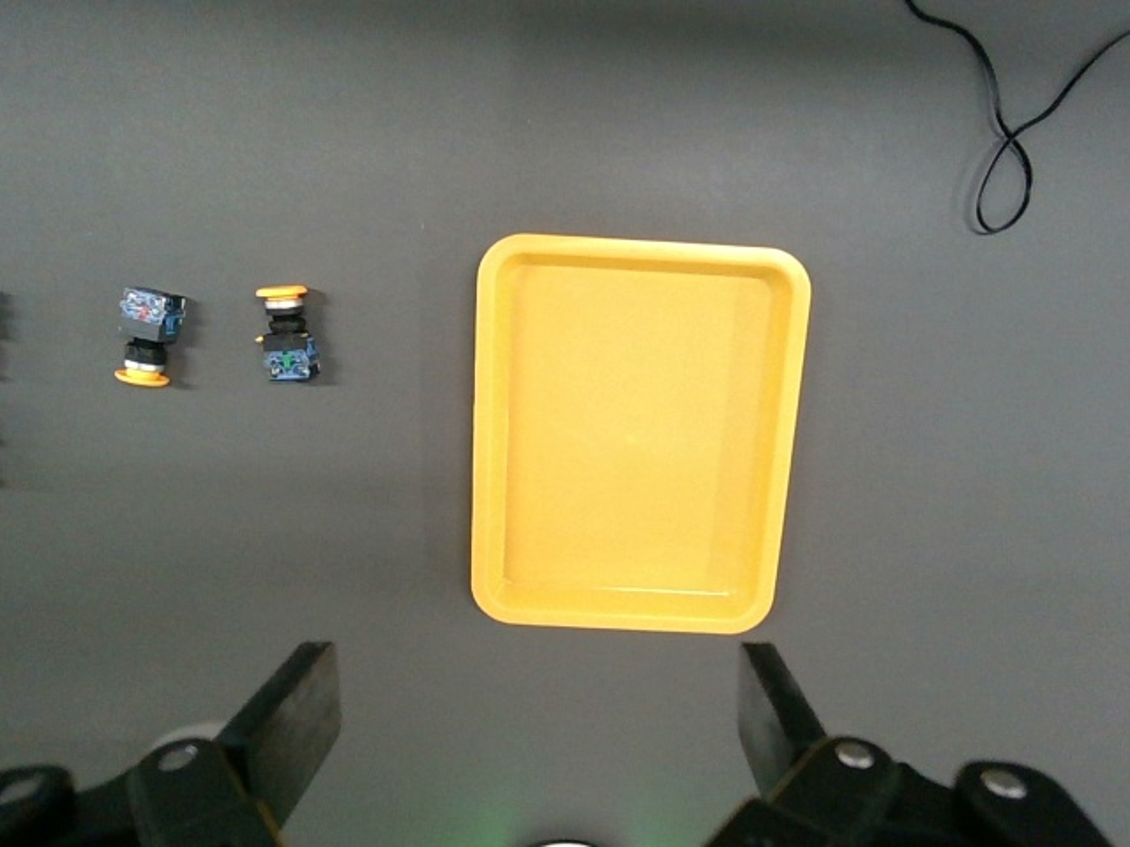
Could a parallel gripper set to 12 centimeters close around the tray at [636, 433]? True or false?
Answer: False
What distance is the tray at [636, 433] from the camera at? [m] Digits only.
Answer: 0.593
